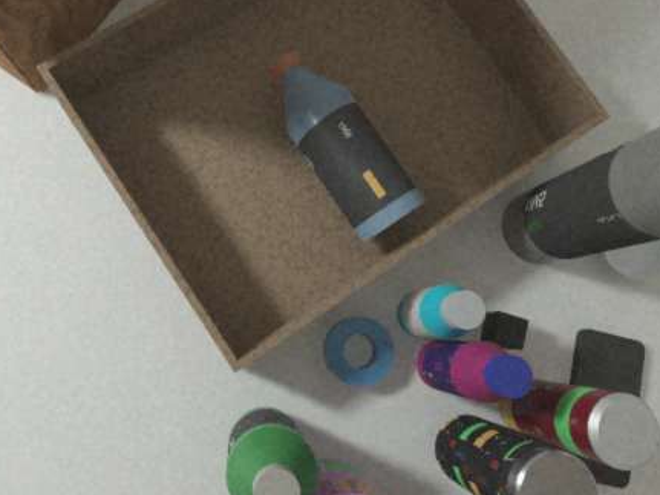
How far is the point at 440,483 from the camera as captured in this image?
482mm

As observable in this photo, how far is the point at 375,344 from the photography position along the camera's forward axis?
473 millimetres

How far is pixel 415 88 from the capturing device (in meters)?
0.540

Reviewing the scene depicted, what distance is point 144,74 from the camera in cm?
49.1

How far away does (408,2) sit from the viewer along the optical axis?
555 mm

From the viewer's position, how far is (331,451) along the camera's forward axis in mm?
468

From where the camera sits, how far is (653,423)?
15.08 inches

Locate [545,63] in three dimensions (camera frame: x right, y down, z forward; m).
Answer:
(0.198, -0.170, 0.504)

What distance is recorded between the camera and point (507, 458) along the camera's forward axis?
371 mm

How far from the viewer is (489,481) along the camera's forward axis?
38.0 centimetres

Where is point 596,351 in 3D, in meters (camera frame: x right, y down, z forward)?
(0.255, 0.102, 0.522)

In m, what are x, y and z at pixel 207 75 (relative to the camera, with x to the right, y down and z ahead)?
(-0.124, -0.170, 0.503)
